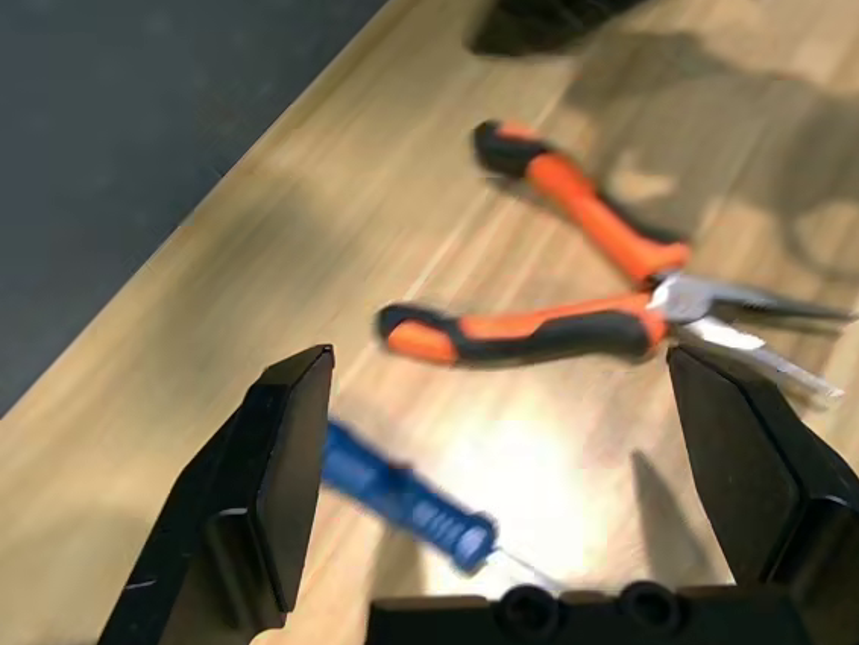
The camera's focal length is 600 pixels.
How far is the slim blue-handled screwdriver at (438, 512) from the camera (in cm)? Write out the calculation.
Real size ≈ 1.7 cm
Opposite edges: (420, 541), (449, 497)
Size in the image = √((449 - 420)² + (541 - 497)²) = 53 px
Distance from the camera = focal length · real size / size in the image = 600 · 1.7 / 53 = 19.2 cm
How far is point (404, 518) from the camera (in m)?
0.190
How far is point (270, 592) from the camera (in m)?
0.090
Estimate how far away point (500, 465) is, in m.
0.208
